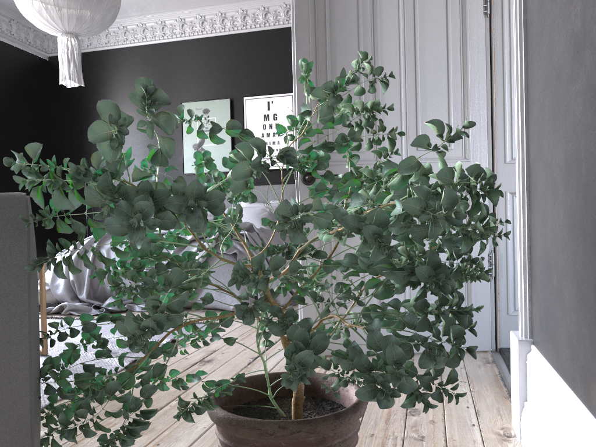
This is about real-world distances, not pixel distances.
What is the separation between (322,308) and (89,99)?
22.1ft

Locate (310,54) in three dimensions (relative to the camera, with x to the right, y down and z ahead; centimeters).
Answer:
(7, -98, 283)

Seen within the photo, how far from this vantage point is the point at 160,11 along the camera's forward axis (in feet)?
24.9

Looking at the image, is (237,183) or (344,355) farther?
(344,355)

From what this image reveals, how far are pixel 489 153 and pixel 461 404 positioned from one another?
146cm

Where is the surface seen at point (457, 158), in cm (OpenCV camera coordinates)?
(89, -42, 287)

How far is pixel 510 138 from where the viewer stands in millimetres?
2873

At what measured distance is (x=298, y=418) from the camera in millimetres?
1186

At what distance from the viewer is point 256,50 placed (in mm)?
7414

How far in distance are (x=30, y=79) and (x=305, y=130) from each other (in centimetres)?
822

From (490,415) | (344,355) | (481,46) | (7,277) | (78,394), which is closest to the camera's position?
(7,277)

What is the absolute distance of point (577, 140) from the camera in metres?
1.14

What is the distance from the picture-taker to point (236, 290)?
4.43 metres

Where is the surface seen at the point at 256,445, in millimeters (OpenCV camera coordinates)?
(-86, 436, 1062)

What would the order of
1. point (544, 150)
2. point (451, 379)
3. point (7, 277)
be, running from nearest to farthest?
point (451, 379)
point (7, 277)
point (544, 150)

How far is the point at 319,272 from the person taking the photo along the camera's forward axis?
1349mm

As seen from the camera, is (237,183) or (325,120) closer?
(237,183)

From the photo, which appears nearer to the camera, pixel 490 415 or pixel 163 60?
pixel 490 415

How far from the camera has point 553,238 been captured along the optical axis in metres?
1.38

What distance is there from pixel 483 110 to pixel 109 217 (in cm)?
264

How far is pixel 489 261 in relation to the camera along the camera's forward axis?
287 cm

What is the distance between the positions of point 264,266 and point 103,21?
3858 mm

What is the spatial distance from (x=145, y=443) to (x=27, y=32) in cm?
791
